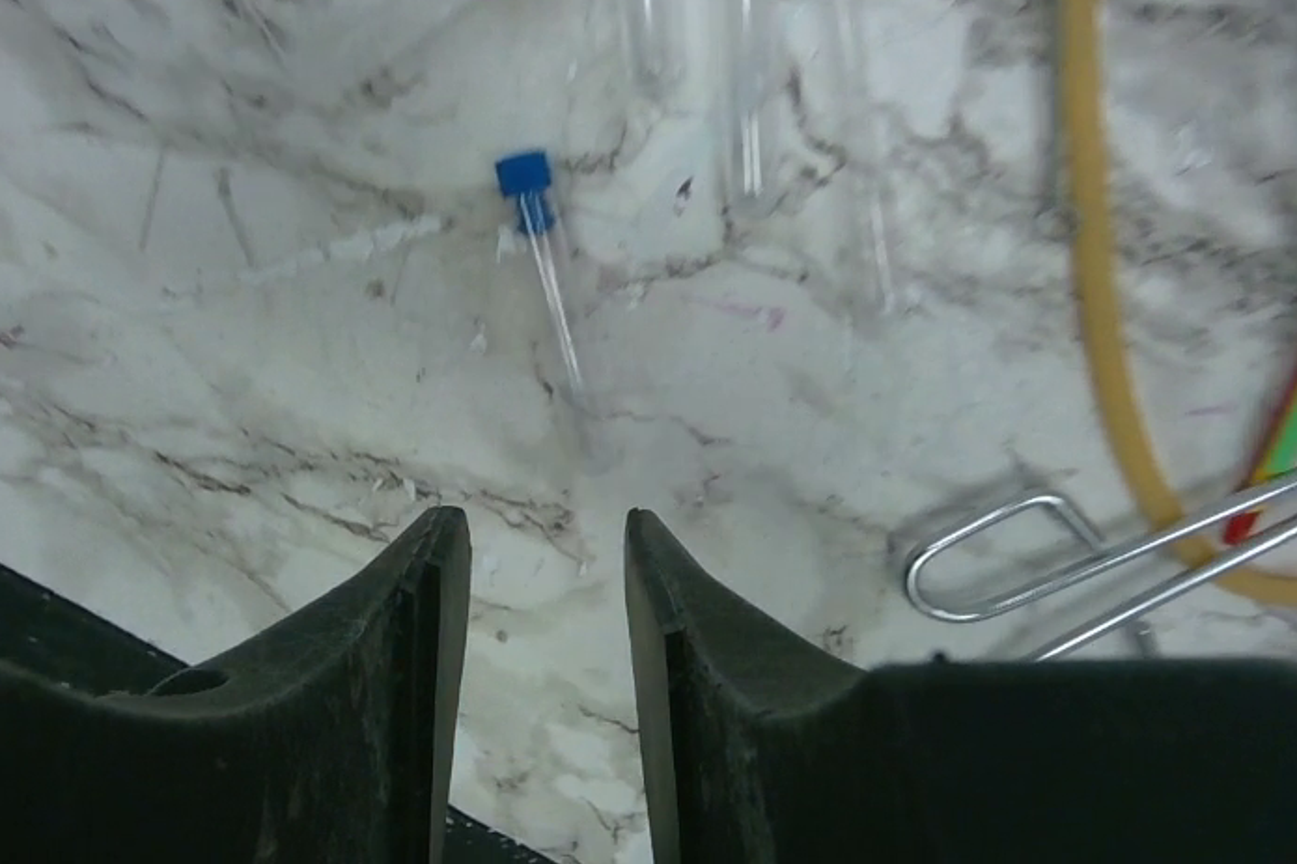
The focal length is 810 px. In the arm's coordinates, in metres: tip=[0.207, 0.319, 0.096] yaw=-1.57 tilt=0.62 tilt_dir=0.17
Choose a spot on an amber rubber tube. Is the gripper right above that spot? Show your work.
Amber rubber tube: pixel (1275, 588)
Going straight down, the gripper lands at: (590, 420)
Offset right in the image ≈ 0.184 m
Offset up in the image ≈ -0.044 m
Image right, in the arm's axes = (cos(yaw), sin(yaw)) = (cos(-1.57), sin(-1.57)) = (0.001, -1.000)
Image up, in the arm's axes = (-sin(yaw), cos(yaw)) = (1.000, 0.001)
Move = offset right × image right + offset up × image up = 0.184 × (0.001, -1.000) + (-0.044) × (1.000, 0.001) = (-0.044, -0.184) m
New position = tip + move = (0.207, 0.319) + (-0.044, -0.184) = (0.163, 0.135) m
Distance to move = √((-0.044)² + (-0.184)²) = 0.189 m
Lined up (within 0.02 m)? 0.189 ≥ 0.02, so no
